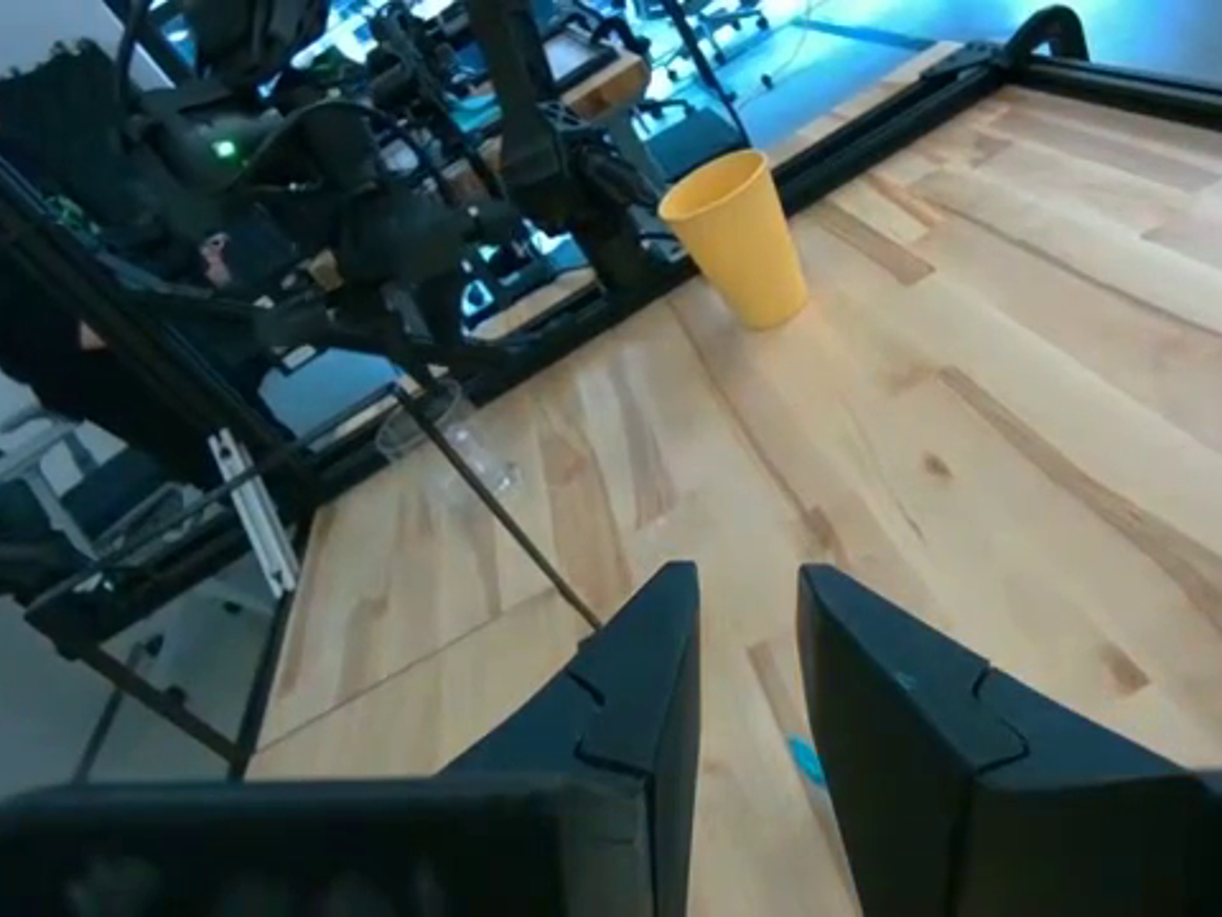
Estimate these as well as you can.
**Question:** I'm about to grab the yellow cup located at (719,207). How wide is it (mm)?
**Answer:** 67 millimeters.

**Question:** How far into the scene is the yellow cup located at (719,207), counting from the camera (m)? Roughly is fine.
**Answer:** 0.54 meters.

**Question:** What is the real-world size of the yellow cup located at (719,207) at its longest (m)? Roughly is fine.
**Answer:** 0.12 meters.

